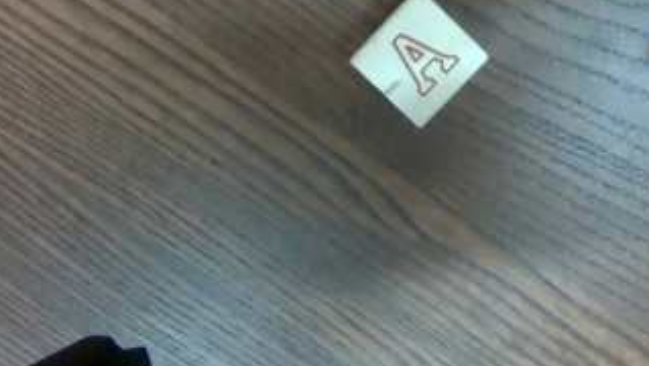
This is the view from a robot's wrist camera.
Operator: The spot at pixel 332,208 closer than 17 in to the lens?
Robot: yep
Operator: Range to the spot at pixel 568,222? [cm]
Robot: about 22.3 cm
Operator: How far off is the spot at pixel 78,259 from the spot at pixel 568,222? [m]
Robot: about 0.176 m
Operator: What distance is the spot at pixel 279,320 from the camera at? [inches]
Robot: about 9.9 in
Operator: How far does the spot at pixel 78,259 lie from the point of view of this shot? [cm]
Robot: about 25.9 cm
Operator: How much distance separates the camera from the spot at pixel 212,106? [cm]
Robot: about 23.6 cm
